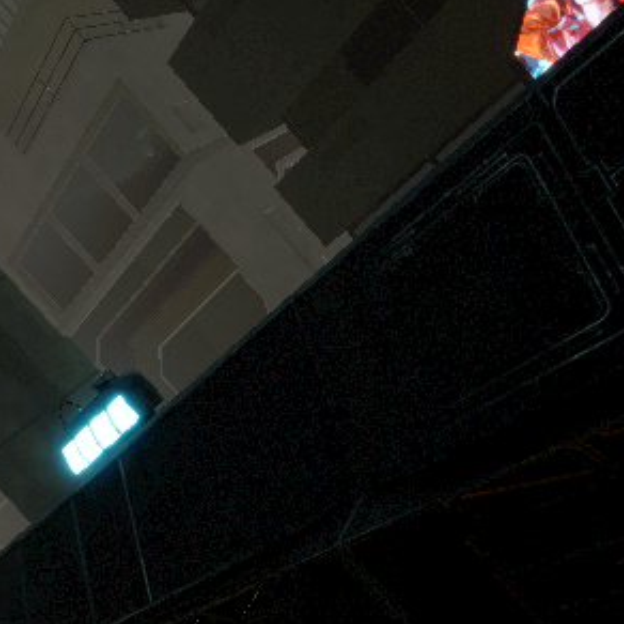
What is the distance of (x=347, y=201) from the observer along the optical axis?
1314 cm

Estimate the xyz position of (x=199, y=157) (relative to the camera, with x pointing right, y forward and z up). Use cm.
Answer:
(-318, 1922, 406)

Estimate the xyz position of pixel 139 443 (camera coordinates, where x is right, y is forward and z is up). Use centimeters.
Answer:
(-99, 374, -75)

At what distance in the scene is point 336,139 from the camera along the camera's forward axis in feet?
42.2

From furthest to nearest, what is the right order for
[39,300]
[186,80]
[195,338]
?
[39,300]
[195,338]
[186,80]

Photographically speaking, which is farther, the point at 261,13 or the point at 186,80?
the point at 186,80

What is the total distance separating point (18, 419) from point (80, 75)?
14083 mm

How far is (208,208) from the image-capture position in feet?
63.5

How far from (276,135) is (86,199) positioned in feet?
21.2

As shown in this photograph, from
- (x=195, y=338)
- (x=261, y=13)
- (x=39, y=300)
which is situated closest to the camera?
(x=261, y=13)

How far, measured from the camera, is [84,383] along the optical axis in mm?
8744

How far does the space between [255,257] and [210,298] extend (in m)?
2.07

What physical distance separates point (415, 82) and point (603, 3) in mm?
2641

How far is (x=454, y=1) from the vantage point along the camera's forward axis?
1143cm

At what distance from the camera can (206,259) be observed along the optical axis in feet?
66.0

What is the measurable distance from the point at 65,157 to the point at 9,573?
17.7 meters

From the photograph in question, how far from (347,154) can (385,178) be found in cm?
80

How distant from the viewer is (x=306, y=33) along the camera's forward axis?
12320mm

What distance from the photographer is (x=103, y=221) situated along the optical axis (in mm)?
21134

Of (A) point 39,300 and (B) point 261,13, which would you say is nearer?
(B) point 261,13

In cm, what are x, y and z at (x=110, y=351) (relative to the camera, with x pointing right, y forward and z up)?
(-704, 2294, -139)

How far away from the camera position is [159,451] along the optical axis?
3596 mm
